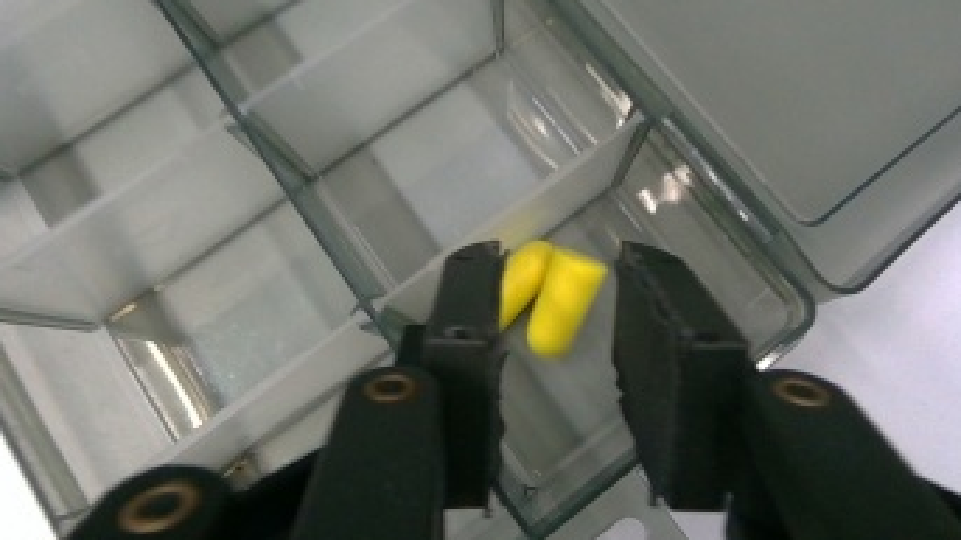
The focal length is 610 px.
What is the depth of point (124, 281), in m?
0.14
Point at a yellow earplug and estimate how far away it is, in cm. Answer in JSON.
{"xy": [575, 275], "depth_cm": 12.1}
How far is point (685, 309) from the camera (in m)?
0.08
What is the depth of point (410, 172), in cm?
15.8
